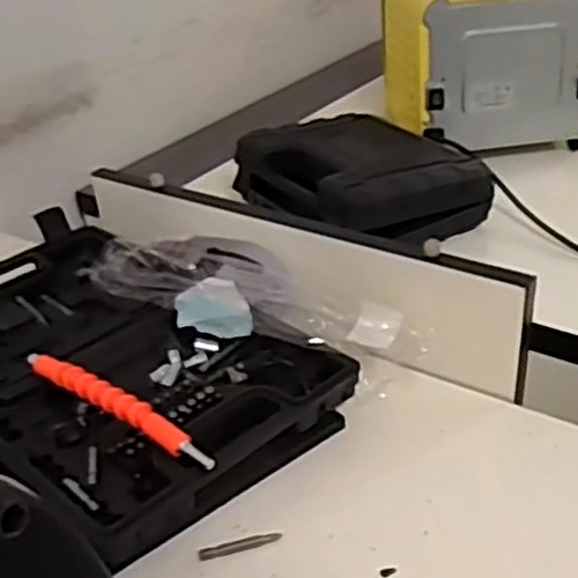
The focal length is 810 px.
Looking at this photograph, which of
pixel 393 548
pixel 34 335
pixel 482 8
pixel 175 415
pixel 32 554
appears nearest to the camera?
pixel 32 554

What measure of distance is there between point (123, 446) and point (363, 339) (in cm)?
17.3

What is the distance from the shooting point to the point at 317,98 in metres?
1.163

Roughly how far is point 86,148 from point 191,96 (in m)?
0.162

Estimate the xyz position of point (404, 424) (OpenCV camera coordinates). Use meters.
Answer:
(0.078, 0.092, 0.538)

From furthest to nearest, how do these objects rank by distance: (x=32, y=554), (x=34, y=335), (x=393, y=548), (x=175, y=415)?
1. (x=34, y=335)
2. (x=175, y=415)
3. (x=393, y=548)
4. (x=32, y=554)

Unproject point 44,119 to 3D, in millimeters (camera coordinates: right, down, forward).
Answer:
(-246, -170, 846)

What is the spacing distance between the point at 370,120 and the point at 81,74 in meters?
0.306

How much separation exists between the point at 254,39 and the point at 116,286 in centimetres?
54.4

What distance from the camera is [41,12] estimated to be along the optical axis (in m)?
0.836

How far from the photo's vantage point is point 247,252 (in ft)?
2.050

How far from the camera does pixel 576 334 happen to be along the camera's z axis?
58.8 cm

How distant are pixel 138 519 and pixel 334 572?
0.112 meters

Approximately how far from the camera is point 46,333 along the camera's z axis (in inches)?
24.90

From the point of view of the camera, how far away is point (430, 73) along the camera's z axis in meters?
0.812

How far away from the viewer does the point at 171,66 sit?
0.959 meters

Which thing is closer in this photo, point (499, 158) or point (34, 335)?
point (34, 335)

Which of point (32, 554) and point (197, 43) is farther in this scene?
point (197, 43)

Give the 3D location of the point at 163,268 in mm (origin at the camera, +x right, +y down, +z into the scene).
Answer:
(-92, -14, 601)

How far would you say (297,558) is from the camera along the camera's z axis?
44.9cm

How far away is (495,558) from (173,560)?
0.592ft

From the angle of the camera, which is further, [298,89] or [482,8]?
[298,89]

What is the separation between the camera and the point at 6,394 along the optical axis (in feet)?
1.747
